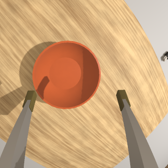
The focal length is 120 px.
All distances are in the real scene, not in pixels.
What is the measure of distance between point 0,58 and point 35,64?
0.08 m

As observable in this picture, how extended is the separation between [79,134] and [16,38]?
0.811 ft

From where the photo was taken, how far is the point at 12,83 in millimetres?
200

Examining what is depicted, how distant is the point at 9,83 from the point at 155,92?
36.8 centimetres

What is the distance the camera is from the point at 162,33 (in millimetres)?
279

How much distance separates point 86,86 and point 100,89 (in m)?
0.04

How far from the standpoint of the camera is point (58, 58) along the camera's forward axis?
0.693ft

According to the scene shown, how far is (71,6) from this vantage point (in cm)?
20.0

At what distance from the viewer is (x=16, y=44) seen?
0.19 metres

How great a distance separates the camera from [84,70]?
0.23 m

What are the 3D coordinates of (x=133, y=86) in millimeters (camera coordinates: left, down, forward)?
(-121, 7, 282)

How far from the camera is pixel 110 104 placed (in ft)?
0.90

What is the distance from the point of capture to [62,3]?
0.635 feet

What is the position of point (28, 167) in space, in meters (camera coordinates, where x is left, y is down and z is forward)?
(0.148, 0.230, 0.252)

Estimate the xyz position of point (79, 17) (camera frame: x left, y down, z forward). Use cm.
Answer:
(0.7, -12.8, 20.9)

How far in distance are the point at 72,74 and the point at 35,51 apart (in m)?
0.08

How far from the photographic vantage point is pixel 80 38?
21.9 cm
